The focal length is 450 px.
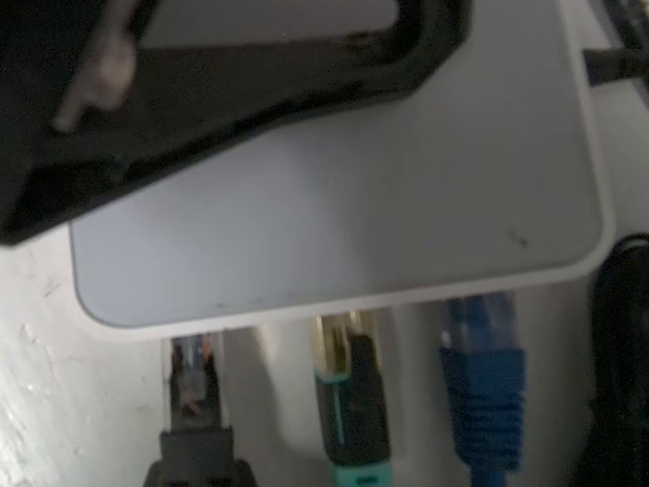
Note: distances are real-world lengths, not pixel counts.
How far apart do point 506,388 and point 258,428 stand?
5.0 cm

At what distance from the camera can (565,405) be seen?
123mm

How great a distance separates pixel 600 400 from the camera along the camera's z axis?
0.11m

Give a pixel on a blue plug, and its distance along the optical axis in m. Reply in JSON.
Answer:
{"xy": [481, 380], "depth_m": 0.101}

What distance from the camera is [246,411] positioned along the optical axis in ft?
0.33

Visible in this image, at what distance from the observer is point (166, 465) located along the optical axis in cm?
7.6

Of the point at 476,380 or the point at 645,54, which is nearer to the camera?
the point at 476,380

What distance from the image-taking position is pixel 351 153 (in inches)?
3.36

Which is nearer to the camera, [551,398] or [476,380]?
[476,380]

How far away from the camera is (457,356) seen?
10.3cm

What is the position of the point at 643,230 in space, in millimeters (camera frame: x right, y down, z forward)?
(72, -3, 132)

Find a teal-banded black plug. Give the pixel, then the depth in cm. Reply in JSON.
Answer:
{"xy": [350, 386], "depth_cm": 9.0}

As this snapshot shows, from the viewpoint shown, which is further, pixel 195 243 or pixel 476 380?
pixel 476 380

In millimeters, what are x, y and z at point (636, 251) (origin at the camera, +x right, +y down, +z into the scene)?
(61, 1, 114)

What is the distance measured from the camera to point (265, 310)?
79 mm

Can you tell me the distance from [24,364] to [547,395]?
4.65 inches

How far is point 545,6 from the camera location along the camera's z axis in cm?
10.1

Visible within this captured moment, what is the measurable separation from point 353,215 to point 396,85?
0.073 feet

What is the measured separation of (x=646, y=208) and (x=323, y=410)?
93 mm

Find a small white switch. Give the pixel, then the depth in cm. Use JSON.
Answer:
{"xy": [358, 178], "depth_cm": 8.6}
